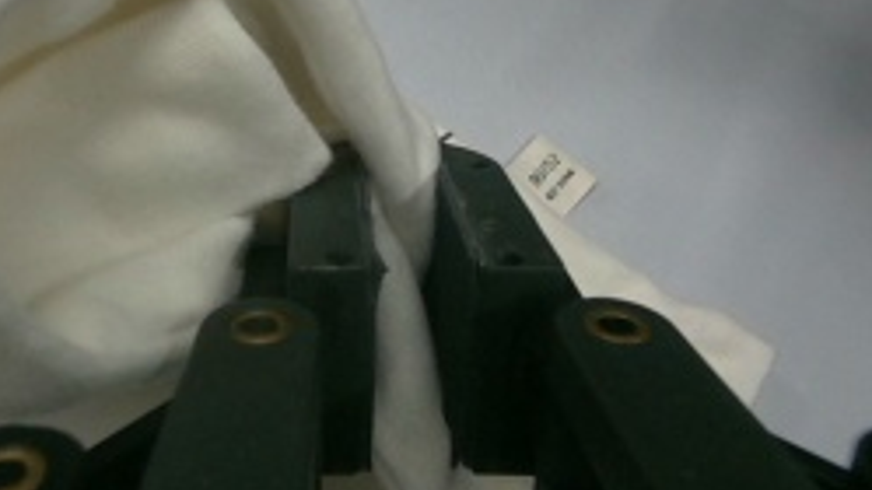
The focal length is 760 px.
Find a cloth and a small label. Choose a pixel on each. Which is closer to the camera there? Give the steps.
Cloth: at (124, 68), depth: about 9.7 cm
Small label: at (544, 166), depth: about 22.5 cm
Depths: 9.7 < 22.5
Answer: cloth
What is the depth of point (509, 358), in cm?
7.8
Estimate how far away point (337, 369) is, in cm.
7.9
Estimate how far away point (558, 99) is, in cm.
24.2
